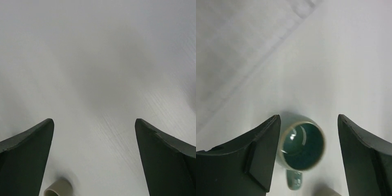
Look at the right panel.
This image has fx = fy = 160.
Operator: How far must you still advance to be level with the teal cup located at x=301, y=147? In inches, please.
Robot: That'd be 2.6 in.
Operator: Would you say the teal cup located at x=301, y=147 is left or right of the gripper?
Robot: My answer: left.
